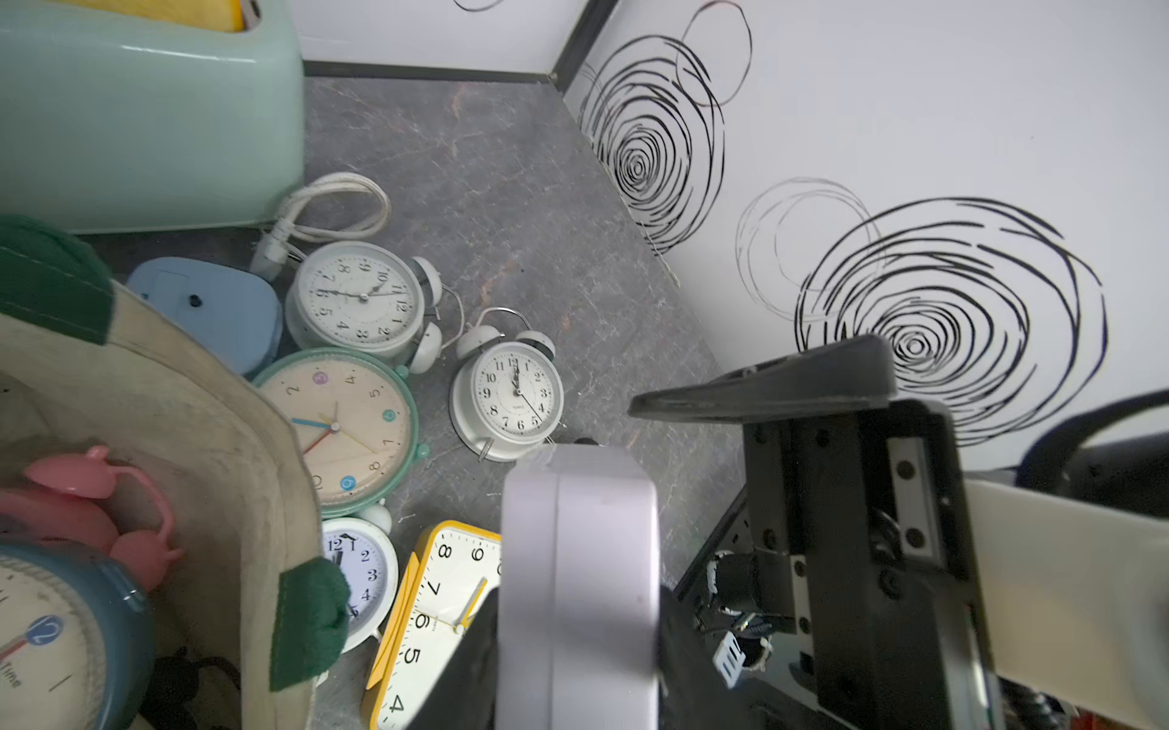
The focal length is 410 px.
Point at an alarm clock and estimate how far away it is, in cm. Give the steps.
Position in the image: (575, 588)
Opposite edges: (501, 586), (658, 588)
Apparent span = √((658 − 501)² + (588 − 586)²) = 157 px
Real span ≈ 3.0 cm
Distance = focal length × real span ÷ apparent span = 410 × 3.0 ÷ 157 = 7.8 cm
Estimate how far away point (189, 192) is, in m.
0.310
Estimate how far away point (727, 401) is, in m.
0.122
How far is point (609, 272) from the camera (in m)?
0.632
